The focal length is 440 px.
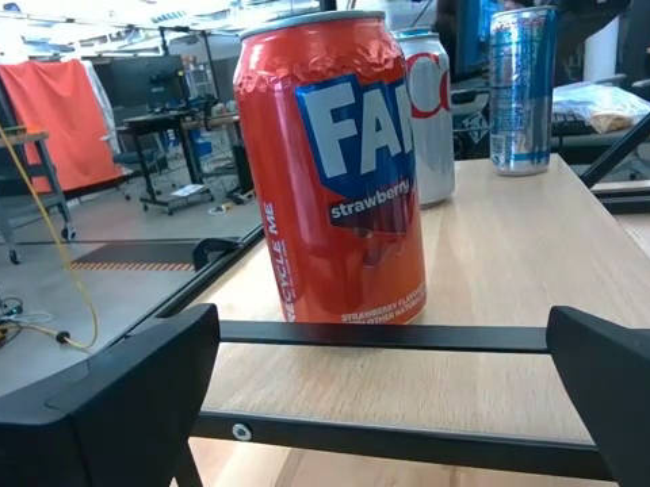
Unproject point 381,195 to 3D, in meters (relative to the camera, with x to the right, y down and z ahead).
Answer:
(0.024, -0.020, 0.183)

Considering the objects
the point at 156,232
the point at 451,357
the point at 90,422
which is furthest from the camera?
the point at 156,232

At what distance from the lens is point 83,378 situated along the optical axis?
6.9cm

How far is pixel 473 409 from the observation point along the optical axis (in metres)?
0.129

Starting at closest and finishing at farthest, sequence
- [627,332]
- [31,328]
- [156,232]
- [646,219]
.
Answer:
[627,332] → [646,219] → [31,328] → [156,232]

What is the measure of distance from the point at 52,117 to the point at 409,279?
6.028m

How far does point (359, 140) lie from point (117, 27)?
6134 mm

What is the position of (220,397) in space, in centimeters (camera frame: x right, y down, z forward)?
(-3.9, 5.7, 16.3)

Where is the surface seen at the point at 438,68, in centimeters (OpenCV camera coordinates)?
(8.7, -13.5, 33.4)

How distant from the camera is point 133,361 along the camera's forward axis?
74mm

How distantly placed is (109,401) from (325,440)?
89 millimetres

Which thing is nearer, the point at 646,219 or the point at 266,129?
the point at 266,129

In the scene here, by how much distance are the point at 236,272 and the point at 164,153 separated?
510.0 cm

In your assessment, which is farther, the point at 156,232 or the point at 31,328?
the point at 156,232

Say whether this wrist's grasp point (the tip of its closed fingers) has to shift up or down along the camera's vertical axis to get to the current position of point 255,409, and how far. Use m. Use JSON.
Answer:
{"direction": "down", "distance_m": 0.037}

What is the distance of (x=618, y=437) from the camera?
0.081 meters

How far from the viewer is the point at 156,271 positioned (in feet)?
10.601

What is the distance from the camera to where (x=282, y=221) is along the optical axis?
0.193 meters

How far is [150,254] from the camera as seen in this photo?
359.4 centimetres

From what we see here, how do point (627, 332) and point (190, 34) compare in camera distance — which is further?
point (190, 34)

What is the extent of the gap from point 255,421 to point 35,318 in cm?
326.9

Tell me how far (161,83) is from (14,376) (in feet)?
10.224

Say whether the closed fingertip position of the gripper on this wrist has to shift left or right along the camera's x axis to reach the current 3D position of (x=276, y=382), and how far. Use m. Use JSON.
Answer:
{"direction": "left", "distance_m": 0.033}

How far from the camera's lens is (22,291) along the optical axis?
330.1 cm

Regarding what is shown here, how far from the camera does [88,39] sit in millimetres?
5257

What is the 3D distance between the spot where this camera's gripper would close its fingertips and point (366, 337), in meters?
0.067

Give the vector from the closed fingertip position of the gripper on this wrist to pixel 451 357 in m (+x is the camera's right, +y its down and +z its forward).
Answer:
(0.029, 0.020, 0.043)
